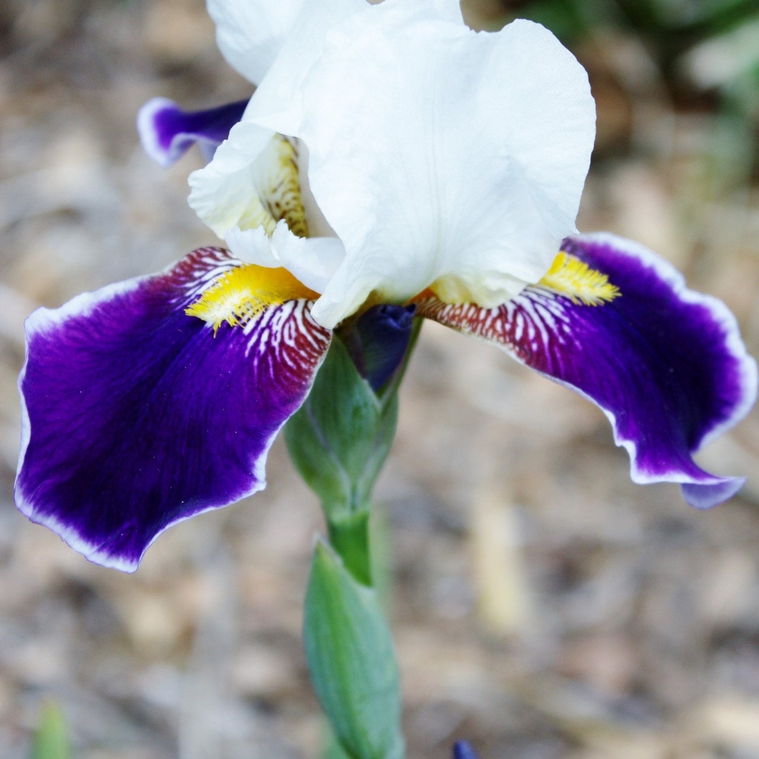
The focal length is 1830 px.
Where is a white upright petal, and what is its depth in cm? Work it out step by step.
Position in the image: (443, 156)
Endpoints: (414, 295), (466, 28)
Apparent span = √((466 - 414)² + (295 - 28)²) = 272 px
Actual span ≈ 4.5 cm
Depth = focal length × actual span / apparent span = 1830 × 4.5 / 272 = 30.3 cm
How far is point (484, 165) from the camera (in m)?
0.30
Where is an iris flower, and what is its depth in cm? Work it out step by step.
Position in the image: (362, 237)
Endpoints: (26, 420), (592, 116)
Apparent span = √((592 - 26)² + (420 - 116)²) = 642 px
Actual span ≈ 10.8 cm
Depth = focal length × actual span / apparent span = 1830 × 10.8 / 642 = 30.8 cm
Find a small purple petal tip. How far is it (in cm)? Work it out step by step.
Position in the image: (184, 128)
Endpoints: (139, 136), (241, 116)
Apparent span = √((241 - 139)² + (136 - 116)²) = 104 px
Actual span ≈ 2.1 cm
Depth = focal length × actual span / apparent span = 1830 × 2.1 / 104 = 37.0 cm
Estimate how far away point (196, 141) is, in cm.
36.2
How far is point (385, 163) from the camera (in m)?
0.30
